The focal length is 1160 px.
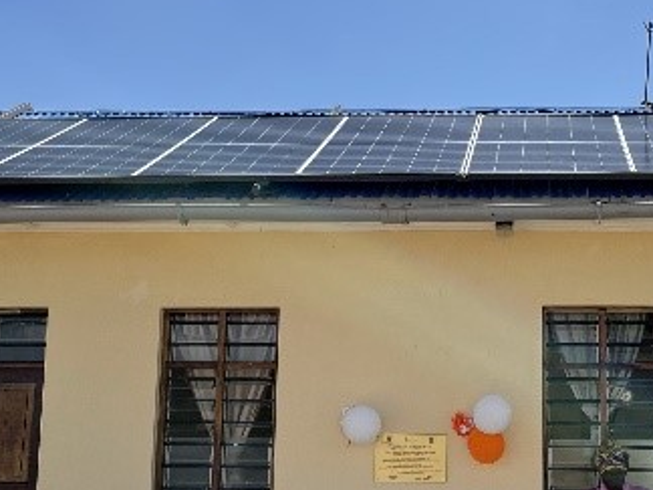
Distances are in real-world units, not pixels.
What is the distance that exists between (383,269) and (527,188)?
1.15 meters

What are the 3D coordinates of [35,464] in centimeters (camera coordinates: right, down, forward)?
(-179, 136, 757)

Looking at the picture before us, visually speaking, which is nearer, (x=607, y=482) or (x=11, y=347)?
(x=607, y=482)

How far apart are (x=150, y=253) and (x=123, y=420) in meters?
1.04

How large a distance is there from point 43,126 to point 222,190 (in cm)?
270

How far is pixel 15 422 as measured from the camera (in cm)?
766

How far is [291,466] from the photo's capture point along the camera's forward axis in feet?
23.4

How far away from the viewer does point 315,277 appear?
725cm

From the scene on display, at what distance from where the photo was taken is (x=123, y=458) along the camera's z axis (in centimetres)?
737

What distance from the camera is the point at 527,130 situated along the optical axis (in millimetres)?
7908

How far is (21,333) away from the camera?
7.72m

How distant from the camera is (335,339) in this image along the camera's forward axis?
720 cm

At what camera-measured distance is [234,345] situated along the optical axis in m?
7.41

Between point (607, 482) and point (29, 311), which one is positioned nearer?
point (607, 482)

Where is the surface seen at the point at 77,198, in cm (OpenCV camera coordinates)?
(-141, -27, 683)

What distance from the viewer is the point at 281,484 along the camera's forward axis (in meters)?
7.13

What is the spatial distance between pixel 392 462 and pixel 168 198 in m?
2.06

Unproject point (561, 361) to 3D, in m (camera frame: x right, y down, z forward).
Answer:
(1.43, 0.71, 7.01)

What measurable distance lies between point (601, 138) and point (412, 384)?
2.03 meters

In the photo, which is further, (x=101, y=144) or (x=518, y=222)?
(x=101, y=144)

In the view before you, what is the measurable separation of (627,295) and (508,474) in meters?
1.29
